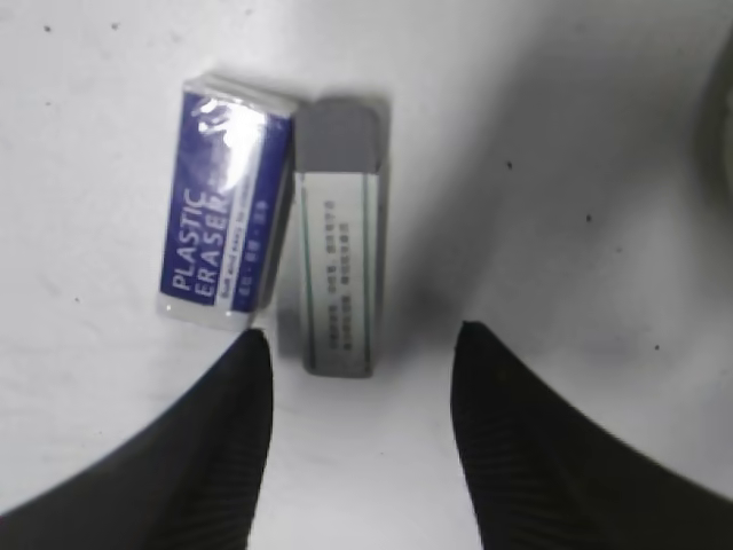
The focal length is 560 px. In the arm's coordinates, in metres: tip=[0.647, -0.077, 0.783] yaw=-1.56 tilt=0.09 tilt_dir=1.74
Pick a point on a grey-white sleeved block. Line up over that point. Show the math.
Grey-white sleeved block: pixel (340, 265)
Where the gripper would land: (363, 372)
Error right in the image ≈ -0.004 m
Error up in the image ≈ 0.029 m
Image right, in the arm's axes = (cos(yaw), sin(yaw)) = (cos(-1.56), sin(-1.56)) = (0.011, -1.000)
Image up, in the arm's axes = (-sin(yaw), cos(yaw)) = (1.000, 0.011)
Move = error right × image right + error up × image up = -0.004 × (0.011, -1.000) + 0.029 × (1.000, 0.011) = (0.029, 0.004) m
New position = tip + move = (0.647, -0.077) + (0.029, 0.004) = (0.676, -0.073) m
Length of the move = √(0.029² + 0.004²) = 0.029 m
Lined up before the move (within 0.02 m)? 0.029 ≥ 0.02, so no
